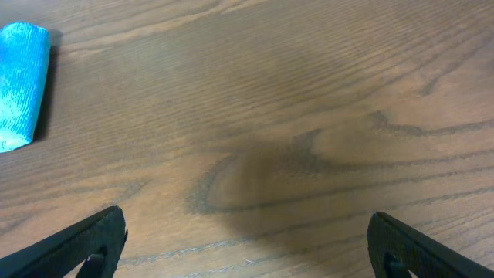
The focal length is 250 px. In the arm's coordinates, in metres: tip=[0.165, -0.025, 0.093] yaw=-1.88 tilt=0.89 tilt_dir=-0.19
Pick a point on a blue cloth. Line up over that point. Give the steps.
Blue cloth: at (25, 38)
Spot straight below the gripper: (265, 244)
Error right in the picture: about -0.261 m
Error up in the picture: about 0.213 m
Picture right, in the arm's axes = (cos(yaw), sin(yaw)) = (cos(-1.88), sin(-1.88)) = (-0.304, -0.953)
Picture up, in the arm's axes = (-sin(yaw), cos(yaw)) = (0.953, -0.304)
Move = error right * picture right + error up * picture up = -0.261 * (-0.304, -0.953) + 0.213 * (0.953, -0.304) = (0.282, 0.184) m
New position = tip + move = (0.165, -0.025) + (0.282, 0.184) = (0.447, 0.159) m
Length of the move = sqrt(0.282^2 + 0.184^2) = 0.337 m
Already lined up (within 0.02 m)? 0.337 >= 0.02, so no
